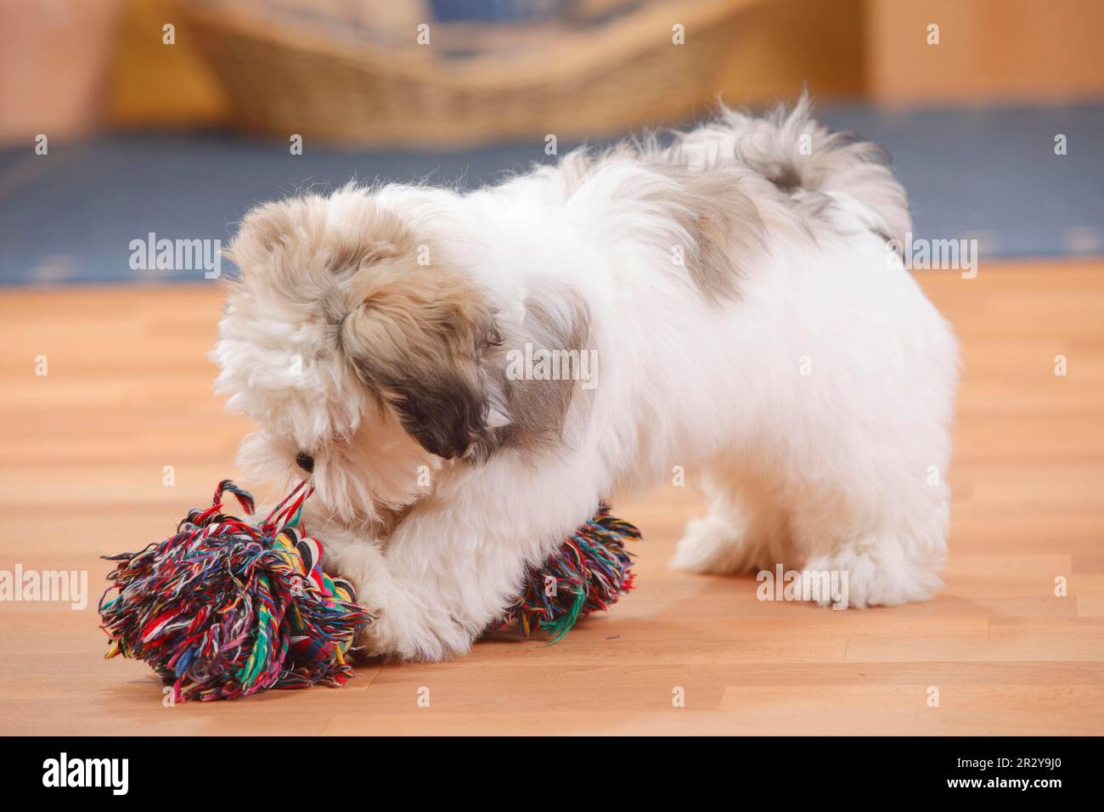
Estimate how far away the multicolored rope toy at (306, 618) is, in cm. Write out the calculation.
Endpoints: (98, 608), (639, 530)
Physical size: about 27.7 cm
Apparent size = sqrt((639 - 98)^2 + (608 - 530)^2) = 547 px
Focal length: about 3770 px
Distance from the camera = focal length * physical size / apparent size = 3770 * 27.7 / 547 = 190.9 cm
